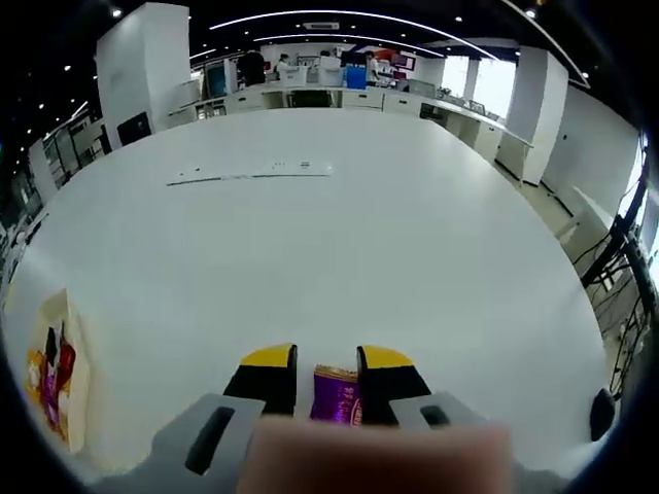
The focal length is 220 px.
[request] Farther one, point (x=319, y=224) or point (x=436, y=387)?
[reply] point (x=319, y=224)
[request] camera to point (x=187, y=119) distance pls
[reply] about 220.2 centimeters
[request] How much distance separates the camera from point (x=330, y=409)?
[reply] about 10.1 centimeters
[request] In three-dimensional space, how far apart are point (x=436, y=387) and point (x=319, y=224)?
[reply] about 18.7 centimeters
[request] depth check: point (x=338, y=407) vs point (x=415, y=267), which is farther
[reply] point (x=415, y=267)
